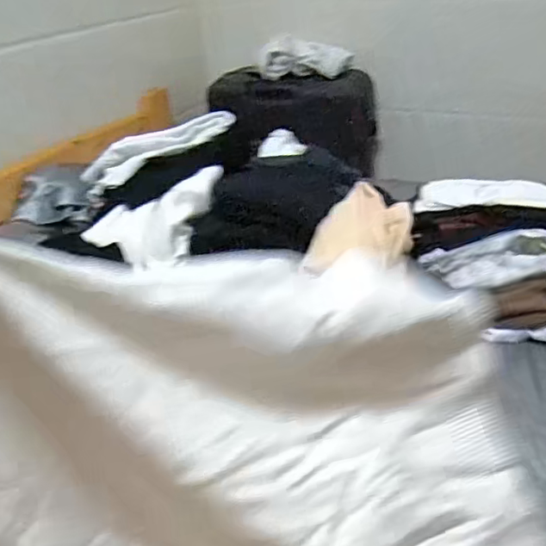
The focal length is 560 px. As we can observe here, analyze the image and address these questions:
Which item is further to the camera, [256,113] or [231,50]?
[231,50]

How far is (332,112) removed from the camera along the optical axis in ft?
5.627

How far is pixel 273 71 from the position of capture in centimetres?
161.5

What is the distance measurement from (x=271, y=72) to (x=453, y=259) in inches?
34.51

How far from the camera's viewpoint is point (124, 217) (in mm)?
1050

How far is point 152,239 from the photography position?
100.9 centimetres

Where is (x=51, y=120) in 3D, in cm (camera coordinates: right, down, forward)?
(-68.4, -46.9, 172.9)

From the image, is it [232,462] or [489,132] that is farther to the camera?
[489,132]

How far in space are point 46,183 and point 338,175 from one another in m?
0.635

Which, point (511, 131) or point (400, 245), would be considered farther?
point (511, 131)

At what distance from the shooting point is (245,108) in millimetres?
1693

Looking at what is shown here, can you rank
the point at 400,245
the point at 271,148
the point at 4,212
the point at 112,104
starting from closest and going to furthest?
the point at 400,245 < the point at 4,212 < the point at 271,148 < the point at 112,104

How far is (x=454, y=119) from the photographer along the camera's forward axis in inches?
70.28

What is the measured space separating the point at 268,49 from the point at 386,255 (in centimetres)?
93.9

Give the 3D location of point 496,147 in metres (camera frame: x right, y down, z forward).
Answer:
(0.689, -0.386, 1.728)

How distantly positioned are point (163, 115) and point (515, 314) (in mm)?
1084

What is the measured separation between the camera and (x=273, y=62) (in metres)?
1.610

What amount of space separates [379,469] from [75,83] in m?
1.663

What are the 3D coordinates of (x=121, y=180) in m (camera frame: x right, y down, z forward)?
(-0.306, -0.187, 1.134)

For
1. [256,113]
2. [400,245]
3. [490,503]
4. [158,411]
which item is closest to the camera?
[158,411]

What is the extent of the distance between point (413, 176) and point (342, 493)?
1.616 meters

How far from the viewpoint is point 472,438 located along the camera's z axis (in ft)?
1.624

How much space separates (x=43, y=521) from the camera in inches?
15.64
